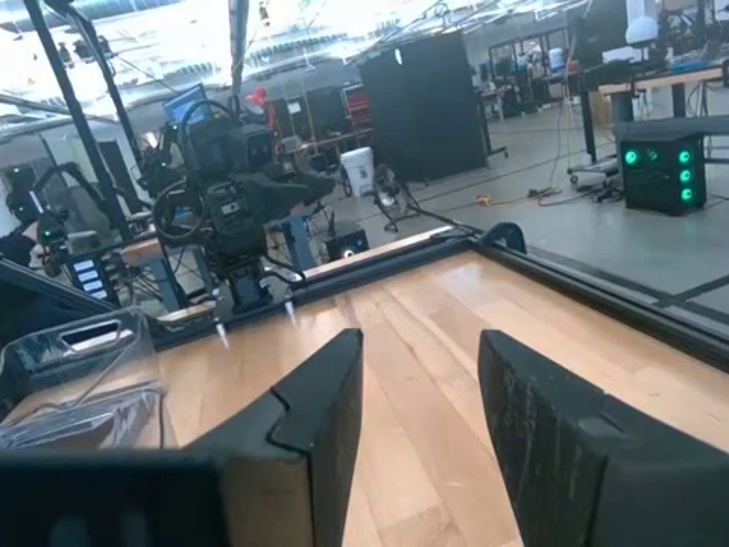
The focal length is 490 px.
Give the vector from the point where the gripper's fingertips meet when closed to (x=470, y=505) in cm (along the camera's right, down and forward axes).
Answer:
(5.6, 13.5, 21.5)

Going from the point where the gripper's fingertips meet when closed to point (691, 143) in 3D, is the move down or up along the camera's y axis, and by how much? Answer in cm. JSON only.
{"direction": "up", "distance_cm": 80.7}

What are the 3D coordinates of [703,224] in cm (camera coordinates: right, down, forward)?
(195.7, -28.5, 275.1)

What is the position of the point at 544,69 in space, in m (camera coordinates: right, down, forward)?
(1.748, -1.980, 4.703)

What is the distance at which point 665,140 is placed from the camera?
300.0 cm

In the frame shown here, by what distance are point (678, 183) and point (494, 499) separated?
333.5 cm

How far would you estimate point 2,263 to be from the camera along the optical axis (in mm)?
689

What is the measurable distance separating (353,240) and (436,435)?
2633mm

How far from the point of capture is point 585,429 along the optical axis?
0.062 meters

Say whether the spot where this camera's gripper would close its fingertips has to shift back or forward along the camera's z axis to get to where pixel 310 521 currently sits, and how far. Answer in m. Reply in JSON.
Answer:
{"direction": "back", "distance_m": 0.046}

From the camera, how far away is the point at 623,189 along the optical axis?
11.350 ft

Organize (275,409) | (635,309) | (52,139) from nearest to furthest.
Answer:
(275,409) < (635,309) < (52,139)

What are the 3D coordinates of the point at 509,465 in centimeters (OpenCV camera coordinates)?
(2.7, 3.5, 9.0)

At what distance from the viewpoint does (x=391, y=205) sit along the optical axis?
13.982ft

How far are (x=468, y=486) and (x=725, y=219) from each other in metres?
3.151

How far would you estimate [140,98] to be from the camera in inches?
157.71

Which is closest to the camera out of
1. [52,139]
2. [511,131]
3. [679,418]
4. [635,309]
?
[679,418]

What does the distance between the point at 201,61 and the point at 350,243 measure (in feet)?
7.274

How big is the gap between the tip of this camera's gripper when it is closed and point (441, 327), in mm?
480

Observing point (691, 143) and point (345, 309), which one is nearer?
point (345, 309)

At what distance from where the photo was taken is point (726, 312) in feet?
6.326

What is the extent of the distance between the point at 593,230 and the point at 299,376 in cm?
339.5

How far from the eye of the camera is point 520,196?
4.088 metres

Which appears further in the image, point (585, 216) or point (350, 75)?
point (350, 75)

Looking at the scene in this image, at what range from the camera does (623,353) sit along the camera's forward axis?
1.404ft

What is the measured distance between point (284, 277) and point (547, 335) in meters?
0.453

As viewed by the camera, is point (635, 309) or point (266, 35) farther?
point (266, 35)
